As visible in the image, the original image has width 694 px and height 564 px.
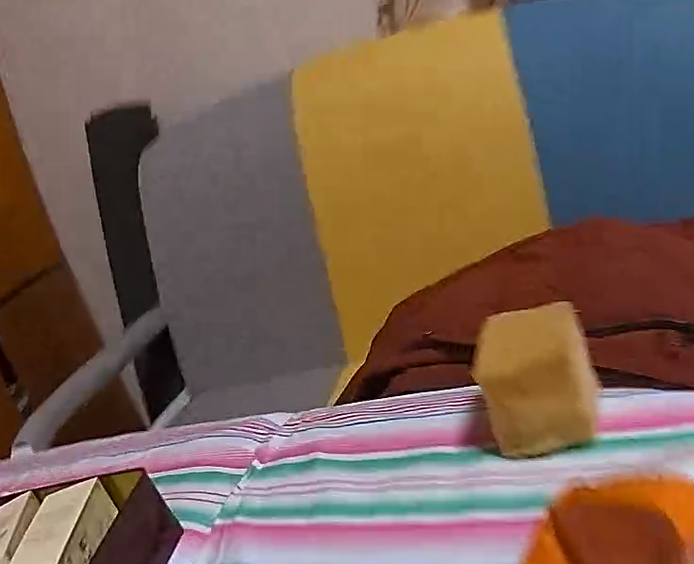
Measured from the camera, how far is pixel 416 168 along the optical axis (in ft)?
2.996

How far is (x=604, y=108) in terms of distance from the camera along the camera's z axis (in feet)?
2.643

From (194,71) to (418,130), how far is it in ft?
2.079

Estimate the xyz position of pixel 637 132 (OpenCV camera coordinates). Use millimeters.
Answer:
(425, -253, 792)

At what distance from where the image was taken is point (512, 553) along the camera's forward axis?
0.253 meters

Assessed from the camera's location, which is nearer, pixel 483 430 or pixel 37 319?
pixel 483 430

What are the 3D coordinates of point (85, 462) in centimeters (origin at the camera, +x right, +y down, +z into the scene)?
(-27.2, 16.6, 53.0)

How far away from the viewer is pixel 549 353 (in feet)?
0.980

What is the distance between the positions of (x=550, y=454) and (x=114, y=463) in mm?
396

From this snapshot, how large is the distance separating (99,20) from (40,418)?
3.289 ft

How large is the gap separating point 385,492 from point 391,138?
0.696 m

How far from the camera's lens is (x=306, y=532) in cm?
31.7

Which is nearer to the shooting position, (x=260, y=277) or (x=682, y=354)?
(x=682, y=354)

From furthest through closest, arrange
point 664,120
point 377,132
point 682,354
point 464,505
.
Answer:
point 377,132 > point 664,120 > point 682,354 > point 464,505

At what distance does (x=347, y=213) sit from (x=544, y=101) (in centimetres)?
36.4

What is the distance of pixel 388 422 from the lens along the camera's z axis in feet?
1.332

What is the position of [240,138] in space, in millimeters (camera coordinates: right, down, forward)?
(-195, -270, 1035)

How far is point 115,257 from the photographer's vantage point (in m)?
1.264

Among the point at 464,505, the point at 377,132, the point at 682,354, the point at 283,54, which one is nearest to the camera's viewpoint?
the point at 464,505

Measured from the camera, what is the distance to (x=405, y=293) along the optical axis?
37.18 inches

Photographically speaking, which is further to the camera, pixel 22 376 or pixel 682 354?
pixel 22 376

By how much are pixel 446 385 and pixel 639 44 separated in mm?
695

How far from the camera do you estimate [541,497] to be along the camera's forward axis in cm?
28.4
